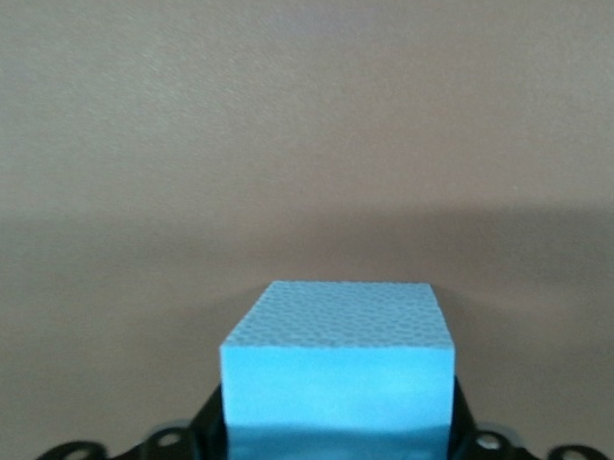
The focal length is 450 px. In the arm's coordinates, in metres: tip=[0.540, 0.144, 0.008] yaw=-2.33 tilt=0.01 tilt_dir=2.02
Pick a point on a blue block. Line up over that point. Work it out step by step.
Blue block: at (338, 386)
Going straight down, the gripper lands at: (345, 394)
Gap right in the picture: about 0.001 m
Gap up in the picture: about 0.024 m
Picture right, in the arm's axes = (cos(yaw), sin(yaw)) = (cos(-2.33), sin(-2.33)) = (-0.688, -0.725)
Picture up, in the arm's axes = (-sin(yaw), cos(yaw)) = (0.725, -0.688)
Move = gap right * picture right + gap up * picture up = 0.001 * (-0.688, -0.725) + 0.024 * (0.725, -0.688) = (0.017, -0.017) m
Goal = tip + move = (0.540, 0.144) + (0.017, -0.017) = (0.557, 0.127) m
Length of the move = sqrt(0.017^2 + (-0.017)^2) = 0.024 m
Lined up before the move (within 0.02 m)? 0.024 >= 0.02, so no
